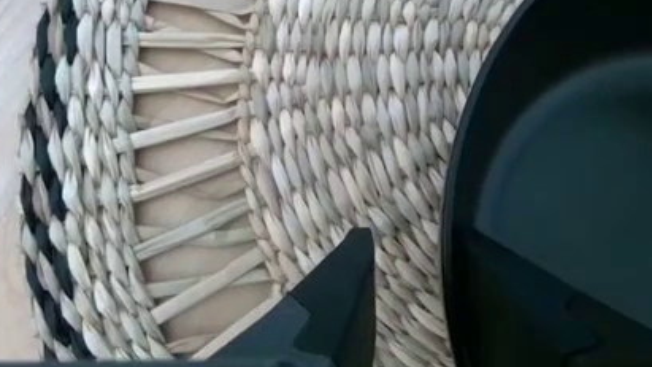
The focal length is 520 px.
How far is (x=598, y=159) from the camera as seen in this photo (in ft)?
0.468

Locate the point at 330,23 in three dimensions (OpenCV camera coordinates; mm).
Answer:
(2, -51, 160)

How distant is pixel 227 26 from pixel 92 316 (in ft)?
0.305

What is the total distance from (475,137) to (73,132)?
0.115 meters

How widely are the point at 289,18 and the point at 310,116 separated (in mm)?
33

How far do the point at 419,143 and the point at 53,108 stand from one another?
0.358ft

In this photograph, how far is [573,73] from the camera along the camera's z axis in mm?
140

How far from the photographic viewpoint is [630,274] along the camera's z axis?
0.141 m

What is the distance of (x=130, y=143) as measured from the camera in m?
0.154

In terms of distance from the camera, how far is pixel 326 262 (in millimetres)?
89

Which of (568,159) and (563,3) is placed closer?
(563,3)

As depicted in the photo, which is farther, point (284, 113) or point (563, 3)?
point (284, 113)

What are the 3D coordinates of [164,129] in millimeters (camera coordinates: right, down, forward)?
(-47, -16, 153)

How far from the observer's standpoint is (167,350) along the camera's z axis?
14.6cm

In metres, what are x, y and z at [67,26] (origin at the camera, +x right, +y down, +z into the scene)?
(-0.078, -0.048, 0.159)

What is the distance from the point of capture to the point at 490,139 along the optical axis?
0.135m

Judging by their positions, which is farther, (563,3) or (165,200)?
(165,200)

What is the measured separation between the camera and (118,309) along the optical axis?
0.147 metres

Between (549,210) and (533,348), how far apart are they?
0.277 feet

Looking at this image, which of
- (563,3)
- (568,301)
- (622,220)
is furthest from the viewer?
(622,220)

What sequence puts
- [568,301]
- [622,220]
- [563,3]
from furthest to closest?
[622,220], [563,3], [568,301]

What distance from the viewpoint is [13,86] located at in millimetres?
162

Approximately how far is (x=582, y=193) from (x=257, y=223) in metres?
0.093
